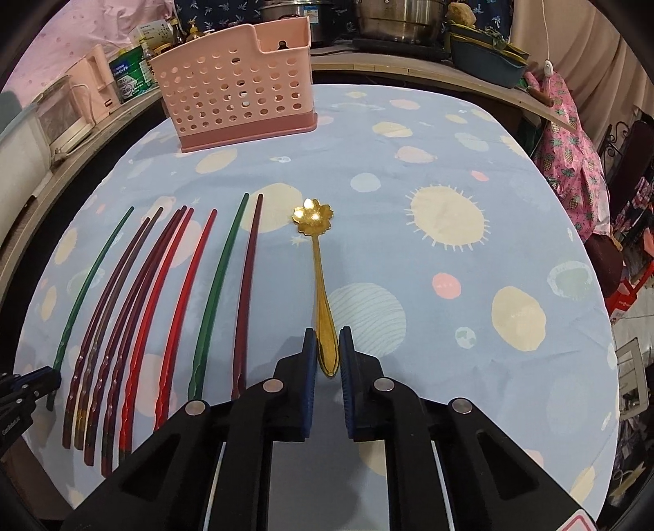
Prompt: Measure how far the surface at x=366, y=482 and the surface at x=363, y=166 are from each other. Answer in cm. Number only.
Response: 23.3

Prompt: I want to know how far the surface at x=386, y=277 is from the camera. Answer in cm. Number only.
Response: 15.1

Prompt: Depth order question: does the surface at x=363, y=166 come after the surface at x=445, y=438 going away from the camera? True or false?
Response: true

